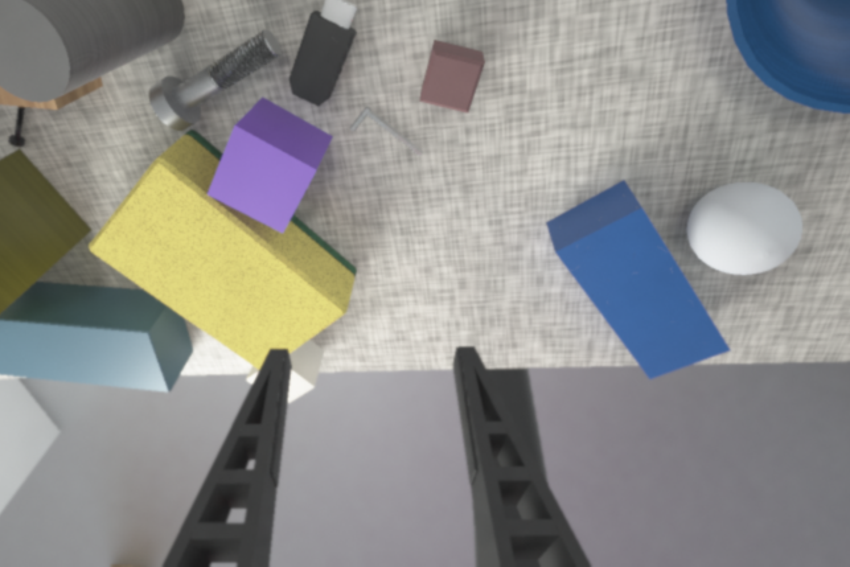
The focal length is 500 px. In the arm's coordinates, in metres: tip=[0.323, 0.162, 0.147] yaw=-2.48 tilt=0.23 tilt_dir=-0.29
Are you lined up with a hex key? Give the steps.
Hex key: at (386, 127)
Going straight down, the gripper lands at: (405, 159)
Error right in the picture ≈ -0.008 m
Error up in the picture ≈ 0.017 m
Picture right, in the arm's axes = (cos(yaw), sin(yaw)) = (cos(-2.48), sin(-2.48)) = (-0.789, -0.614)
Picture up, in the arm's axes = (-sin(yaw), cos(yaw)) = (0.614, -0.789)
Move = error right · picture right + error up · picture up = -0.008 · (-0.789, -0.614) + 0.017 · (0.614, -0.789) = (0.017, -0.009) m
New position = tip + move = (0.323, 0.162) + (0.017, -0.009) = (0.340, 0.153) m
Length of the move = √(0.017² + (-0.009)²) = 0.019 m
Lined up (within 0.02 m)? 0.019 < 0.02, so yes
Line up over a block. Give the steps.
Block: at (451, 75)
Going straight down, the gripper lands at: (405, 159)
Error right in the picture ≈ 0.018 m
Error up in the picture ≈ 0.046 m
Picture right, in the arm's axes = (cos(yaw), sin(yaw)) = (cos(-2.48), sin(-2.48)) = (-0.789, -0.614)
Picture up, in the arm's axes = (-sin(yaw), cos(yaw)) = (0.614, -0.789)
Move = error right · picture right + error up · picture up = 0.018 · (-0.789, -0.614) + 0.046 · (0.614, -0.789) = (0.014, -0.047) m
New position = tip + move = (0.323, 0.162) + (0.014, -0.047) = (0.337, 0.115) m
Length of the move = √(0.014² + (-0.047)²) = 0.049 m
Lined up before moving (within 0.02 m)? 0.049 ≥ 0.02, so no
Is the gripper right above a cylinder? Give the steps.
Cylinder: at (72, 29)
Going straight down, the gripper lands at: (405, 159)
Error right in the picture ≈ -0.097 m
Error up in the picture ≈ 0.071 m
Picture right, in the arm's axes = (cos(yaw), sin(yaw)) = (cos(-2.48), sin(-2.48)) = (-0.789, -0.614)
Picture up, in the arm's axes = (-sin(yaw), cos(yaw)) = (0.614, -0.789)
Move = error right · picture right + error up · picture up = -0.097 · (-0.789, -0.614) + 0.071 · (0.614, -0.789) = (0.120, 0.004) m
New position = tip + move = (0.323, 0.162) + (0.120, 0.004) = (0.443, 0.166) m
Length of the move = √(0.120² + 0.004²) = 0.120 m
Lined up (within 0.02 m)? 0.120 ≥ 0.02, so no
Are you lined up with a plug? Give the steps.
Plug: at (323, 50)
Going straight down, the gripper lands at: (405, 159)
Error right in the picture ≈ -0.035 m
Error up in the picture ≈ 0.051 m
Picture right, in the arm's axes = (cos(yaw), sin(yaw)) = (cos(-2.48), sin(-2.48)) = (-0.789, -0.614)
Picture up, in the arm's axes = (-sin(yaw), cos(yaw)) = (0.614, -0.789)
Move = error right · picture right + error up · picture up = -0.035 · (-0.789, -0.614) + 0.051 · (0.614, -0.789) = (0.059, -0.019) m
New position = tip + move = (0.323, 0.162) + (0.059, -0.019) = (0.382, 0.143) m
Length of the move = √(0.059² + (-0.019)²) = 0.062 m
Lined up (within 0.02 m)? 0.062 ≥ 0.02, so no
